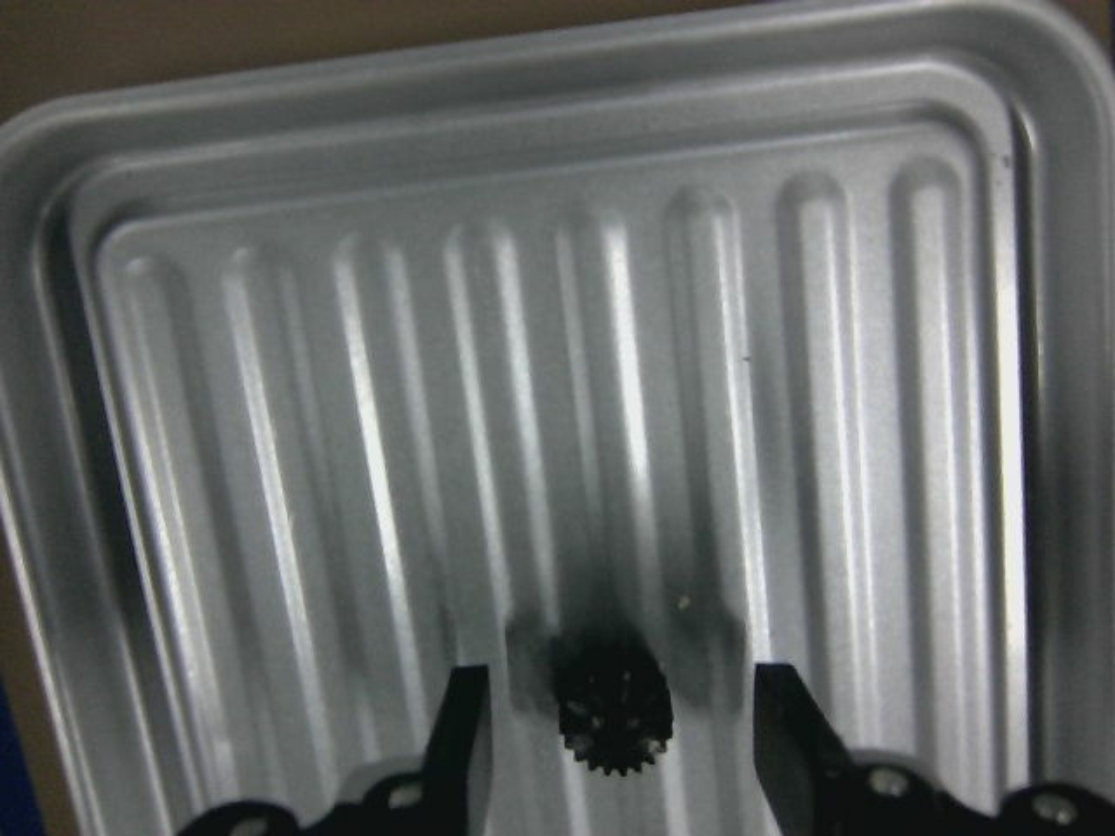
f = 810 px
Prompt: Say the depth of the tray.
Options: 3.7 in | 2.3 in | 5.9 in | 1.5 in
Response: 5.9 in

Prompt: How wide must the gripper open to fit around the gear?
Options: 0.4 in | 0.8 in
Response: 0.8 in

